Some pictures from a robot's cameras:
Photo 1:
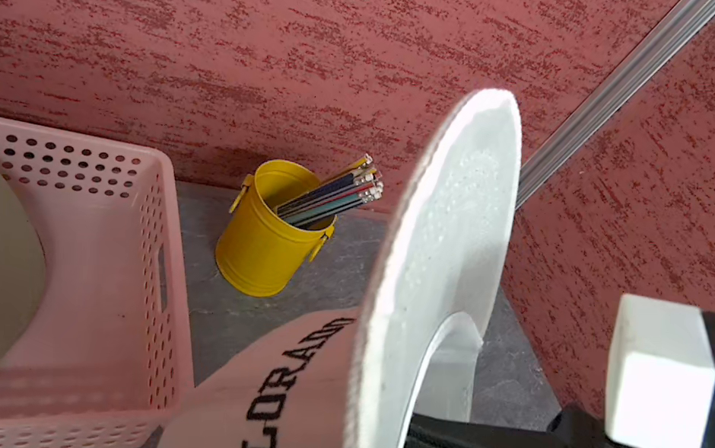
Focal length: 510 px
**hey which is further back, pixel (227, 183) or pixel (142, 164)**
pixel (227, 183)

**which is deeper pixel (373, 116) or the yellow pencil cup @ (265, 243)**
pixel (373, 116)

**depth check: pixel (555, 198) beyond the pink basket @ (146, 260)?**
Yep.

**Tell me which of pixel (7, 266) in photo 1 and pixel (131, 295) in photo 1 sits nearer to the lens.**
pixel (7, 266) in photo 1

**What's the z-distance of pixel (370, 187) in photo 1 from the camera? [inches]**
20.3

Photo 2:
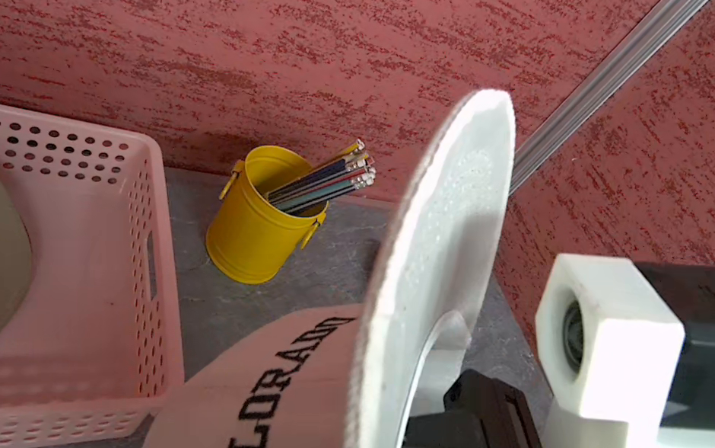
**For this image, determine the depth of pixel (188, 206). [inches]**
23.3

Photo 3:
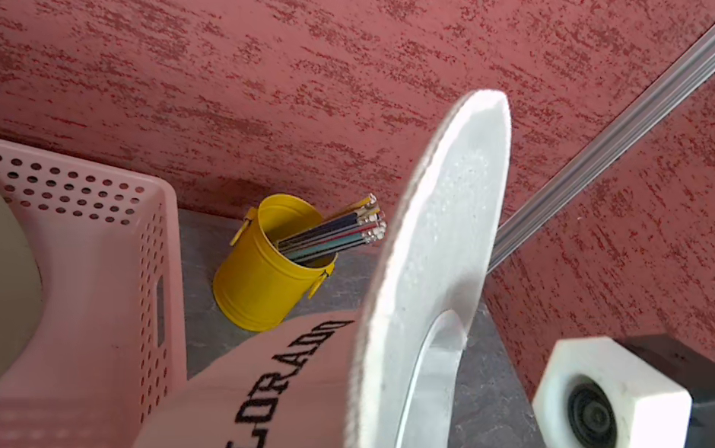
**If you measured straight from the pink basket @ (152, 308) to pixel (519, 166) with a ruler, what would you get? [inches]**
22.1

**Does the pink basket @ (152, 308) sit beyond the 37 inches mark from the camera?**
Nope.

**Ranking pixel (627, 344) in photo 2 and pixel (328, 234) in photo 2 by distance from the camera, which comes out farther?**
pixel (328, 234) in photo 2

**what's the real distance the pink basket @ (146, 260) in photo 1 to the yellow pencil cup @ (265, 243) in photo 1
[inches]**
4.5

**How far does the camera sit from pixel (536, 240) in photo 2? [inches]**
33.8

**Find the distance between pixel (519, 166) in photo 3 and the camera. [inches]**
31.0

